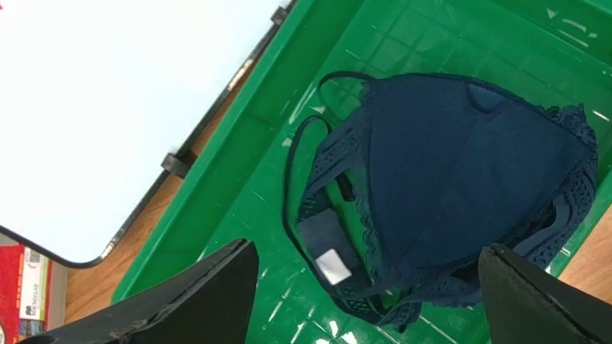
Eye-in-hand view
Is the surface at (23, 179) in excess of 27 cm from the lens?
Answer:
yep
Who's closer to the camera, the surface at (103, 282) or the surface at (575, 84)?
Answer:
the surface at (575, 84)
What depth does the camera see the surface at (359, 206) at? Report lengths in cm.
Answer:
35.0 cm
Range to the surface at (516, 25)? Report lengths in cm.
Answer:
35.1 cm
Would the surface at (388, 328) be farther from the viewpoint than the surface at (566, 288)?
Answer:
yep
